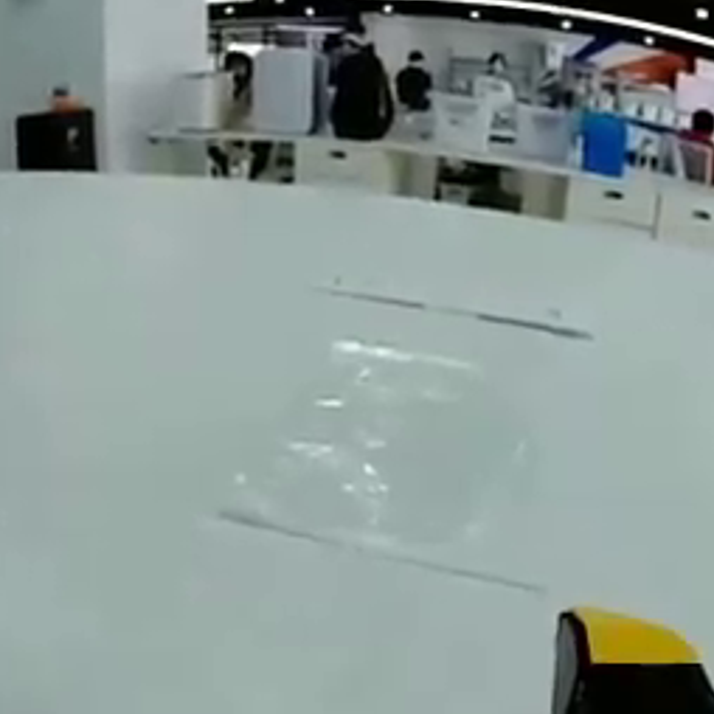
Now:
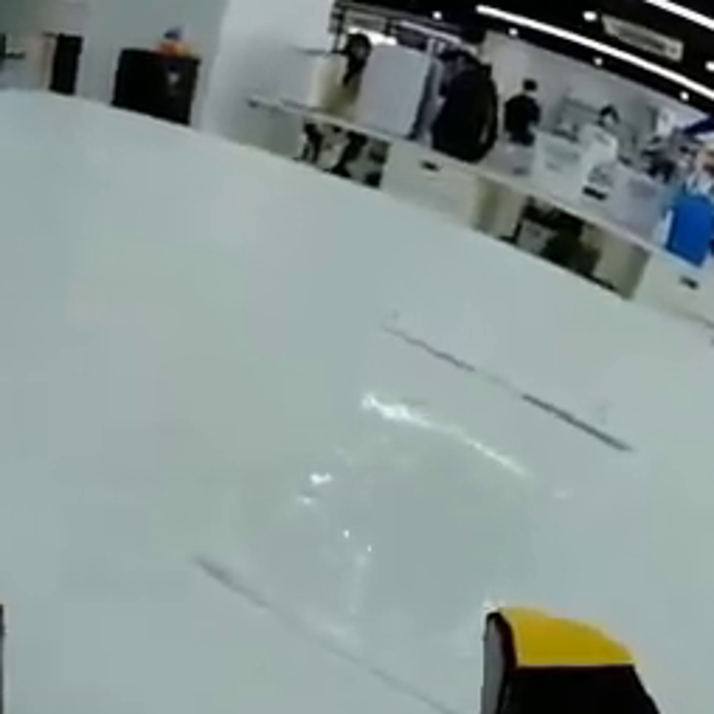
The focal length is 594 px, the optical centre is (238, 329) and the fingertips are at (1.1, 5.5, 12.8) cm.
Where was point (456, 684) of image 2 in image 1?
[503, 558]
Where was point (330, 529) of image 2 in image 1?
[333, 464]
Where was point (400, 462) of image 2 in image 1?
[381, 393]
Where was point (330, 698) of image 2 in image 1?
[384, 597]
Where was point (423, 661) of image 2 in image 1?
[463, 548]
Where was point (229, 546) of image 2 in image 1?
[244, 496]
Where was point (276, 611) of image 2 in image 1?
[307, 536]
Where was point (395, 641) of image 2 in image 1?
[431, 537]
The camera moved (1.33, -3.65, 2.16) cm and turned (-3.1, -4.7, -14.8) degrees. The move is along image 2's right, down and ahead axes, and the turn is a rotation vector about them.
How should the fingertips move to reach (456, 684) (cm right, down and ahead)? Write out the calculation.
Same point in image 1: (503, 558)
Lens distortion: too large to triangulate
Depth ~ 22.5 cm
Right of the camera ~ 10.1 cm
Down from the camera ~ 16.4 cm
From the fingertips = (right, down, depth) - fingertips = (10.1, 16.4, 22.5) - (1.1, 5.5, 12.8) = (9.0, 10.9, 9.7) cm
Between the fingers? no
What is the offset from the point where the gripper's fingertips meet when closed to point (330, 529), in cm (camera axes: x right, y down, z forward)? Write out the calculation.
Same point in image 1: (333, 464)
Lens distortion: too large to triangulate
Depth ~ 30.9 cm
Right of the camera ~ 5.0 cm
Down from the camera ~ 11.0 cm
From the fingertips = (right, down, depth) - fingertips = (5.0, 11.0, 30.9) - (1.1, 5.5, 12.8) = (3.9, 5.5, 18.1) cm
Between the fingers? no
